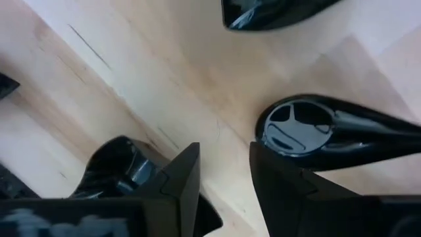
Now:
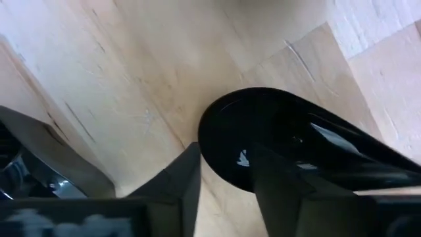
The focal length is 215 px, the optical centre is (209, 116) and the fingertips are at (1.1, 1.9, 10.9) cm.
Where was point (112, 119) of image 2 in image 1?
[192, 133]
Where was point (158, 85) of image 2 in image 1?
[222, 103]
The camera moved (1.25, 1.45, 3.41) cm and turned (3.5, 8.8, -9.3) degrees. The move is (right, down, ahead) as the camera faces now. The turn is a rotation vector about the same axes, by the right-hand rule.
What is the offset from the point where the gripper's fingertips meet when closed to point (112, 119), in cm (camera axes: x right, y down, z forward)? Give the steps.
Same point in image 1: (192, 133)
Lens distortion: small
Without the rotation = (192, 133) rotated by (-3.5, -8.8, 9.3) degrees = (154, 141)
Disparity in x = 154 - 112 = 42 px
Pixels from centre = 154 - 209 = -55 px
Depth = (focal length * move right - pixels from centre * move ahead) / disparity = (215 * 1.25 - (-55) * 3.41) / 42 = (268.75 - (-187.55)) / 42 = 456.3 / 42 = 10.9 cm
Right of the camera = (x - centre x) * depth / focal length = (112 - 209) * 10.9 / 215 = -4.9 cm
Down from the camera = (y - centre y) * depth / focal length = (119 - 116) * 10.9 / 215 = 0.2 cm
Offset = (right, down, depth) - fingertips = (-4.9, 0.2, 10.9) - (1.1, 1.9, 10.9) = (-6.0, -1.7, 0.0) cm
Between the fingers? no
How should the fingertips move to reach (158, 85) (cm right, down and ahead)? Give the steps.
Same point in image 1: (222, 103)
Lens distortion: small
Without the rotation = (222, 103) rotated by (-3.5, -8.8, 9.3) degrees = (190, 116)
Disparity in x = 190 - 158 = 32 px
Pixels from centre = 190 - 209 = -19 px
Depth = (focal length * move right - pixels from centre * move ahead) / disparity = (215 * 1.25 - (-19) * 3.41) / 32 = (268.75 - (-64.79)) / 32 = 333.54 / 32 = 10.4 cm
Right of the camera = (x - centre x) * depth / focal length = (158 - 209) * 10.4 / 215 = -2.5 cm
Down from the camera = (y - centre y) * depth / focal length = (85 - 116) * 10.4 / 215 = -1.5 cm
Offset = (right, down, depth) - fingertips = (-2.5, -1.5, 10.4) - (1.1, 1.9, 10.9) = (-3.6, -3.4, -0.5) cm
Between the fingers? no
